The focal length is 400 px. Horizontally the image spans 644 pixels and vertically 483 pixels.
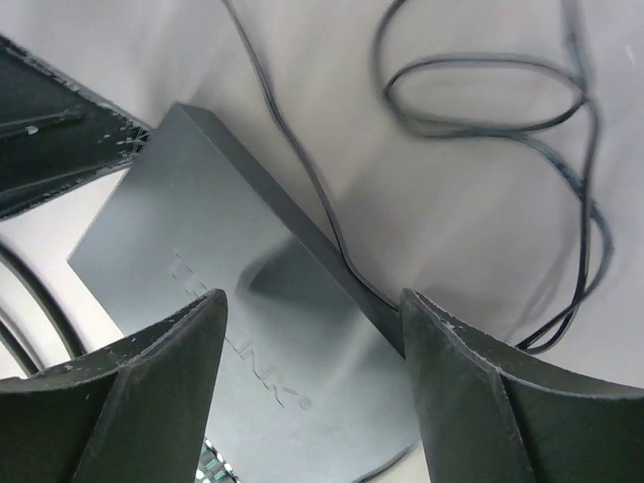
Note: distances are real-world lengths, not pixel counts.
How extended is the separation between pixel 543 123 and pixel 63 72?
228 millimetres

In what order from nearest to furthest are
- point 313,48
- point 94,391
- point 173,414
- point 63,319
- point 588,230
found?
1. point 94,391
2. point 173,414
3. point 588,230
4. point 313,48
5. point 63,319

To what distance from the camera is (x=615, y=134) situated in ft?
0.42

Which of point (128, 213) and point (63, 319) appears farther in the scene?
point (63, 319)

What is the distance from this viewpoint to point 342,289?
14.3cm

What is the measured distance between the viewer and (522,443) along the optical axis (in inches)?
2.42

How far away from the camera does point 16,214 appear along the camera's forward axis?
13.7cm

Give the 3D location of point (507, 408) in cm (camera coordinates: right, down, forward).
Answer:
(3.1, 2.8, 6.6)

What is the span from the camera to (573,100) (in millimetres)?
130

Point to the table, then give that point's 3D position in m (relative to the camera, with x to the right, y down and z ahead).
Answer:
(483, 96), at (0.058, -0.053, 0.139)

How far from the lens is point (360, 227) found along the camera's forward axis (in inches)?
6.39

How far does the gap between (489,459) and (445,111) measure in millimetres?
115

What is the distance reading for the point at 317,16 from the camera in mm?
155

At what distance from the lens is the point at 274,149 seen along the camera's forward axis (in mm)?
170

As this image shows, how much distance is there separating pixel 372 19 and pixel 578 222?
105mm

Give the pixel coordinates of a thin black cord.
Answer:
(309, 172)

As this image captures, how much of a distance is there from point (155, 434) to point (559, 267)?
0.449ft

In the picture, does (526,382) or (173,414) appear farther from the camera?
(173,414)

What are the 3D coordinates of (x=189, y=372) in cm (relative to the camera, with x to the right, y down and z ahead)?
(-3.5, 3.4, 10.4)
